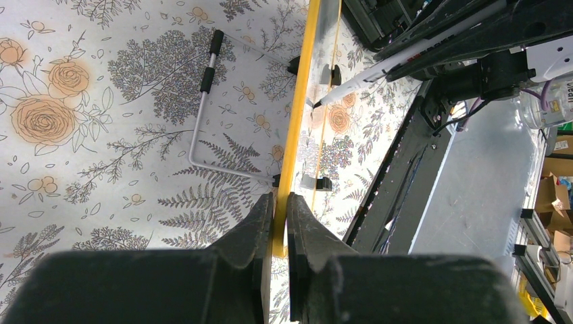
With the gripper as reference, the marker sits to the right.
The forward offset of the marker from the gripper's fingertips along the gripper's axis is 89 mm.
